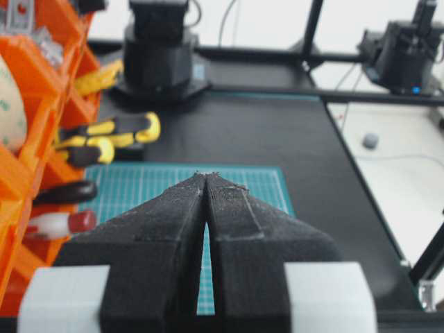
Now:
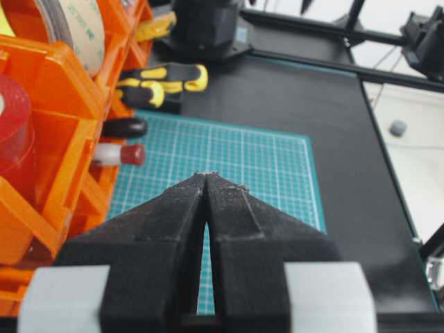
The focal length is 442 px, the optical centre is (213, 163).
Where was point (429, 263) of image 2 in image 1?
[421, 287]
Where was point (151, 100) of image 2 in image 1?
[100, 159]
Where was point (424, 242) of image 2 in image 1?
[412, 264]
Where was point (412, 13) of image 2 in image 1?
[366, 31]
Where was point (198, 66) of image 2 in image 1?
[148, 116]
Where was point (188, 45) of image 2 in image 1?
[145, 89]
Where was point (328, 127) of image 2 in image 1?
[298, 155]
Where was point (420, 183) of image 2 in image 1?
[400, 193]
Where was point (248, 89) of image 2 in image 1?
[211, 126]
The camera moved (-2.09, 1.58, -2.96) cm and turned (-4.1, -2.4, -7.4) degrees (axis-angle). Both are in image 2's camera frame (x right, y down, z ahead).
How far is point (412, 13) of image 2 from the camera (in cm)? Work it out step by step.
Same point in image 1: (366, 31)
Lens distortion: small
Corrected for the turn = (366, 31) rotated by (4.1, 2.4, 7.4) degrees = (409, 16)
Disparity in x = 409 - 412 = -3 px, too small to triangulate
Depth ~ 99.7 cm
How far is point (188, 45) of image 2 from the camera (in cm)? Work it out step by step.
Same point in image 1: (145, 89)
Lens distortion: small
Corrected for the turn = (145, 89) rotated by (4.1, 2.4, 7.4) degrees = (175, 49)
Disparity in x = 175 - 188 = -13 px
Pixels from centre = 175 - 213 = -38 px
Depth = (focal length * move right - pixels from centre * move ahead) / disparity = (442 * (-2.09) - (-38) * (-2.96)) / (-13) = (-923.78 - 112.48) / (-13) = -1036.26 / (-13) = 79.7 cm
